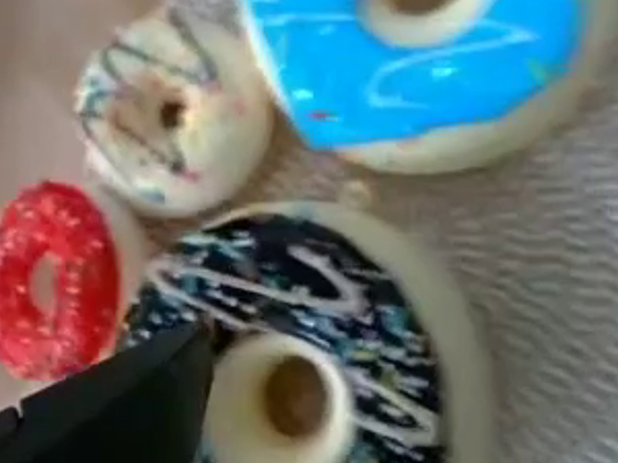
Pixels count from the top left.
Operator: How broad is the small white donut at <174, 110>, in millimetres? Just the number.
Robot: 43
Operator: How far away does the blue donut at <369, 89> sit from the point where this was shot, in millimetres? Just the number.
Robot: 129
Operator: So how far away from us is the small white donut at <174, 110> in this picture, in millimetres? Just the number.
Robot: 148
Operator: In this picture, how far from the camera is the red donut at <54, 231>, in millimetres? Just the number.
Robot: 149
